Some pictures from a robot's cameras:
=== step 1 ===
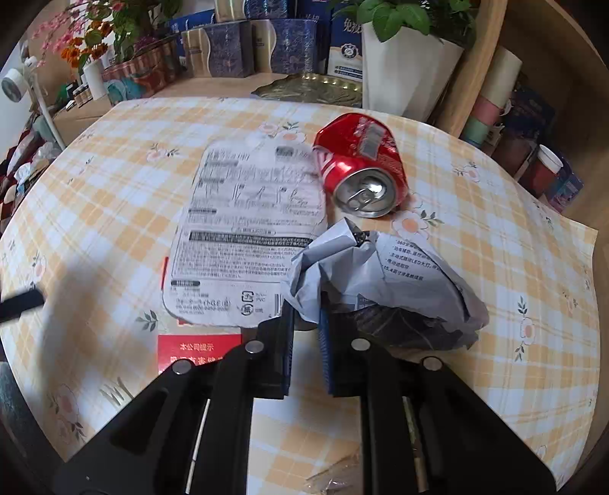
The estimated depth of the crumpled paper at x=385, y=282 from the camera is 11.7 centimetres.
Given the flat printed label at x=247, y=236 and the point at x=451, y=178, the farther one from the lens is the point at x=451, y=178.
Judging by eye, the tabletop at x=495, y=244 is 20.1 centimetres from the camera.
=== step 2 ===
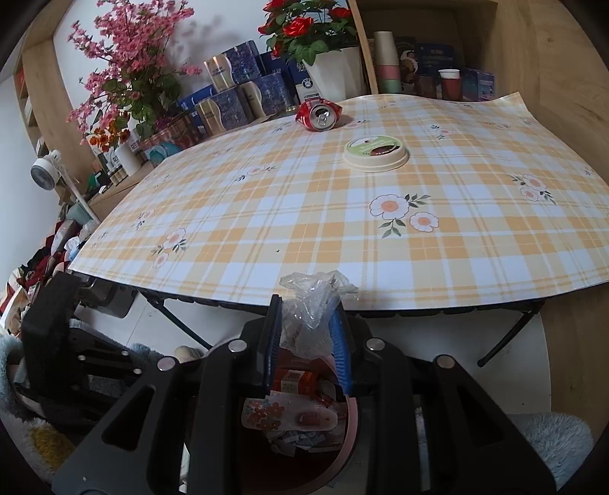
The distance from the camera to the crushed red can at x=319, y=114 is 39.4 centimetres.
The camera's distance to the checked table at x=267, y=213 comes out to 25.8 centimetres.
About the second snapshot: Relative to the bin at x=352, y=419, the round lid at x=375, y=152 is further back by 5.2 centimetres.
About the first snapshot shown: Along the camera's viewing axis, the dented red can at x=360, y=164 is 16.8 centimetres out.
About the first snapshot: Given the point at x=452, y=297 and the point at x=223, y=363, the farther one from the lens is the point at x=452, y=297.
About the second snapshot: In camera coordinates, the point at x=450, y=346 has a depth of 50.8 centimetres.
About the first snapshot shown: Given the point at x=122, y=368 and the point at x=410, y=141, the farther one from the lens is the point at x=410, y=141.
